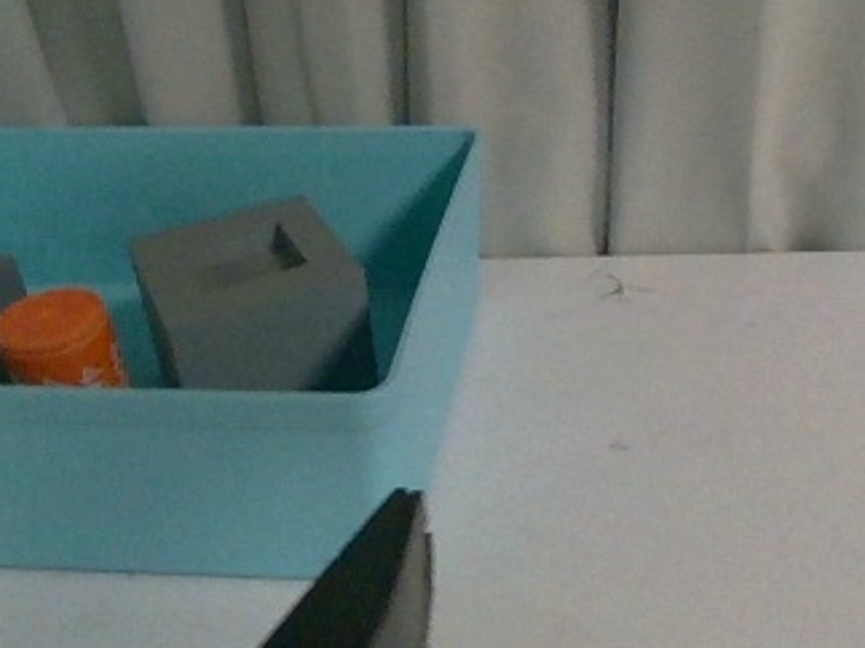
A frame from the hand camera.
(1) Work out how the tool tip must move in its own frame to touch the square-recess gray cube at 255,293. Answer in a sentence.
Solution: Shift 140 millimeters to the left, 180 millimeters down and 329 millimeters forward.
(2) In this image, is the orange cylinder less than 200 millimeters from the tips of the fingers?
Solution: No.
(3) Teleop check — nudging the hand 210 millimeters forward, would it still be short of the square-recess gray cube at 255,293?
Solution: Yes.
